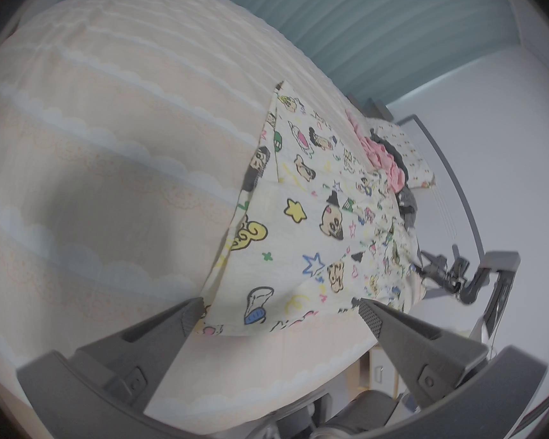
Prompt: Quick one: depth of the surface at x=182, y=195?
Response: 0.107 m.

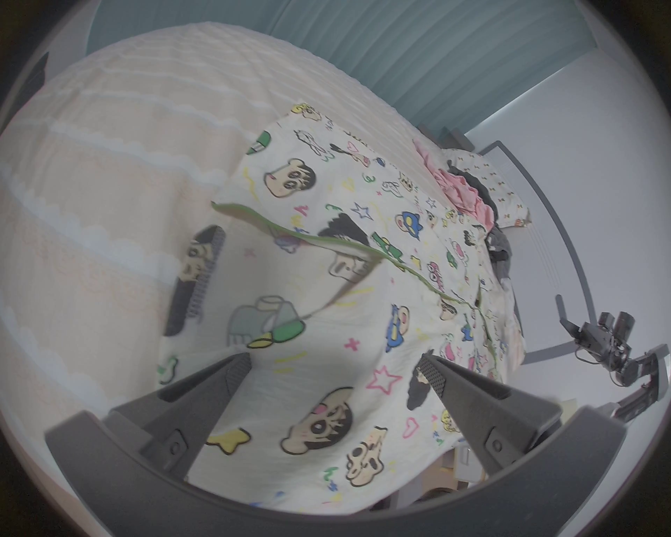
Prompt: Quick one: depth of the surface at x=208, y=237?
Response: 0.097 m.

